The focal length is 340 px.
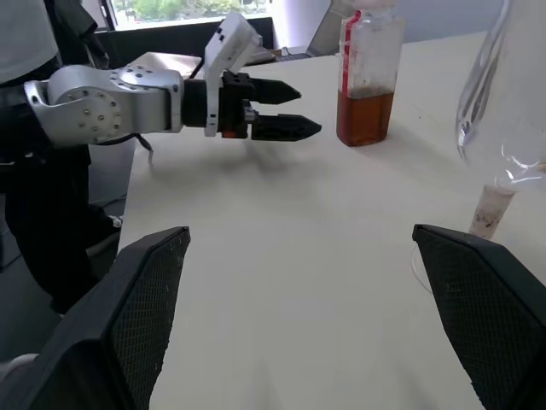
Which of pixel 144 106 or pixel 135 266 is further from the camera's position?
pixel 144 106

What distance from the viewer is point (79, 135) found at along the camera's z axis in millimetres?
322

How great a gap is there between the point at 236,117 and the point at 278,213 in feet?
0.388

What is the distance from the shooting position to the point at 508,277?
0.067 meters

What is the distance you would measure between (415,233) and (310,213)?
8.09 inches

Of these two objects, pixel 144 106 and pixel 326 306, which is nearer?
pixel 326 306

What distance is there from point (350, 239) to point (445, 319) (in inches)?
7.56

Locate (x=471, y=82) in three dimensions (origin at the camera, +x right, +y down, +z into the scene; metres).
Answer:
(0.099, -0.060, 0.161)

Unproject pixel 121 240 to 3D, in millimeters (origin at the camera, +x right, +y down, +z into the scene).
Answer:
(-130, 31, 299)

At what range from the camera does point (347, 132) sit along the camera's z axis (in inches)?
15.51

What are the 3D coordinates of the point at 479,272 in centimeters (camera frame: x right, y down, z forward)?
(4.6, 1.5, 7.2)

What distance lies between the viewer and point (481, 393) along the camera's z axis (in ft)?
0.234

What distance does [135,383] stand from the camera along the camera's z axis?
64mm

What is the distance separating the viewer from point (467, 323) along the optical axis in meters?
0.076

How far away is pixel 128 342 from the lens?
0.062 metres

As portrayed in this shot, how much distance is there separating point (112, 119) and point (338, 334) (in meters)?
0.278

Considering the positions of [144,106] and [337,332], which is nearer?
[337,332]

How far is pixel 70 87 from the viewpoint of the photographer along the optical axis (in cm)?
29.7

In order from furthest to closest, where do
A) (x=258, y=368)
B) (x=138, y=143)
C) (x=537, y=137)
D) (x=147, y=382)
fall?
(x=138, y=143)
(x=258, y=368)
(x=537, y=137)
(x=147, y=382)

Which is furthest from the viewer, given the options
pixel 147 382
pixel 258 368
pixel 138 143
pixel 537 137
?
pixel 138 143

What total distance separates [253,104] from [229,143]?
0.110 m

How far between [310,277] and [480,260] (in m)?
0.183

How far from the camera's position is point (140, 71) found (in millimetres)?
338
